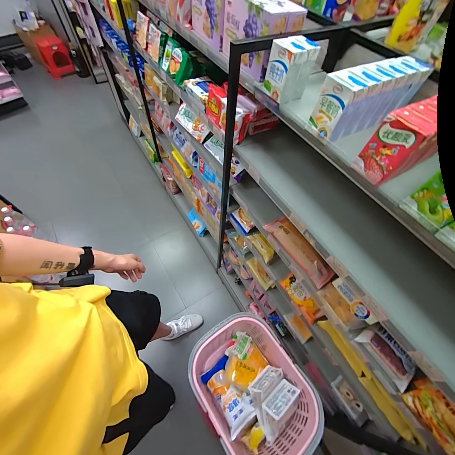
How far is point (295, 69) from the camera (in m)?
0.477
